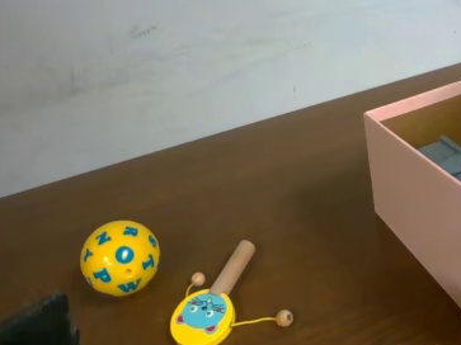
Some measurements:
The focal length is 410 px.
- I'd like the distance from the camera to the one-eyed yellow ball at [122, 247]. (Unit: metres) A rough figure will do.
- 0.33 m
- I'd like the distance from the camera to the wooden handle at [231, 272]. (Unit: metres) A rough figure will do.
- 0.34 m
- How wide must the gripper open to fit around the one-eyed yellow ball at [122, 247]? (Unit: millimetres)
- 61 mm
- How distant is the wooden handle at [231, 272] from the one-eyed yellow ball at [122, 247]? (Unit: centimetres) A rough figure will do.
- 9 cm
